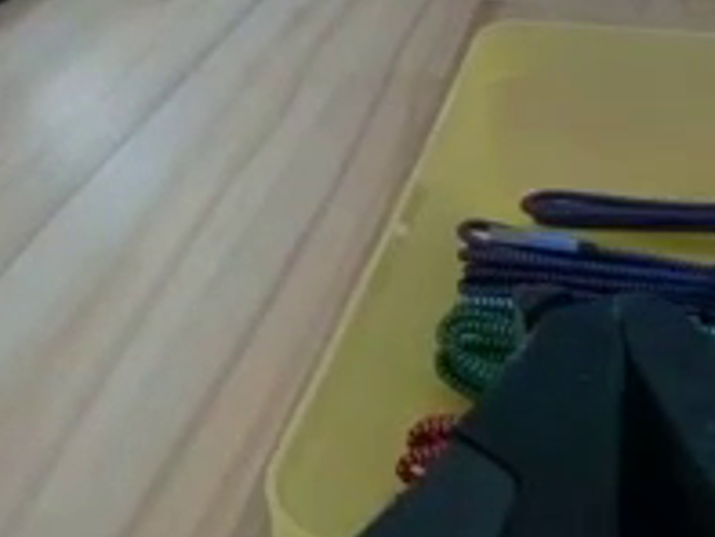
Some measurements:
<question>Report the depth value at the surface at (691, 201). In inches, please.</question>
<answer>17</answer>
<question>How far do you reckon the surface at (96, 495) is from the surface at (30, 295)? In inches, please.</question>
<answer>4</answer>
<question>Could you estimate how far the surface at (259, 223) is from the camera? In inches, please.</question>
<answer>17</answer>
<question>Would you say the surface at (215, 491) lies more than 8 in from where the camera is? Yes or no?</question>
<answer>Yes.</answer>
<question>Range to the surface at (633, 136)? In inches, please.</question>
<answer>19</answer>
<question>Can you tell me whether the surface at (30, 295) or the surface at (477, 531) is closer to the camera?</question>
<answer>surface at (477, 531)</answer>
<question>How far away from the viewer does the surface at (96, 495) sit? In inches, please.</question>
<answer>13</answer>
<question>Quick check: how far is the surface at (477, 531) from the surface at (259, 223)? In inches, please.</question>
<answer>15</answer>
